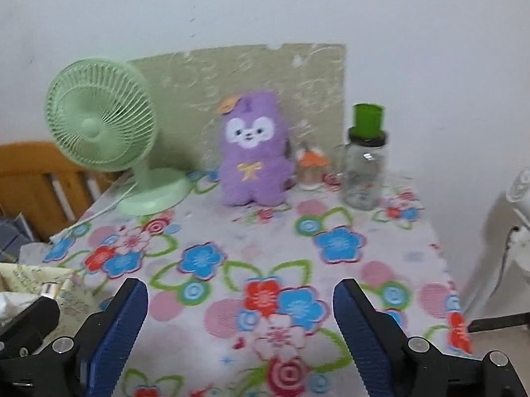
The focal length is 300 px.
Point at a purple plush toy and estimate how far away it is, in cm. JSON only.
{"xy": [256, 167], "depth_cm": 54.2}
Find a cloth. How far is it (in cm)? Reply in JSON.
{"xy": [240, 385], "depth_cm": 29.1}
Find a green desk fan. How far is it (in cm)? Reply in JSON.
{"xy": [98, 106], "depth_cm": 42.5}
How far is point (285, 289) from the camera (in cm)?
40.1
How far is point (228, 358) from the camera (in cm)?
32.2
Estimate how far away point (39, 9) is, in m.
0.532
